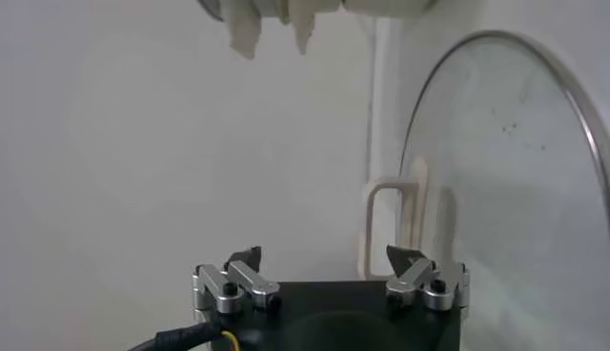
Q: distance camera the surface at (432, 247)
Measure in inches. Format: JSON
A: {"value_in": 11.3}
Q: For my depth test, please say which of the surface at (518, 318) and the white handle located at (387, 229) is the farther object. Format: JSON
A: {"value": "white handle located at (387, 229)"}
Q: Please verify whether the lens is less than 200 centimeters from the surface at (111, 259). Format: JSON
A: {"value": true}
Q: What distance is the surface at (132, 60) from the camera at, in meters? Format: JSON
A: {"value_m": 0.624}
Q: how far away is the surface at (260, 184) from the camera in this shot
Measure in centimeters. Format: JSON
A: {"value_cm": 66.0}
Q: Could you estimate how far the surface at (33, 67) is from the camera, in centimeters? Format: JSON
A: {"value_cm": 62.7}
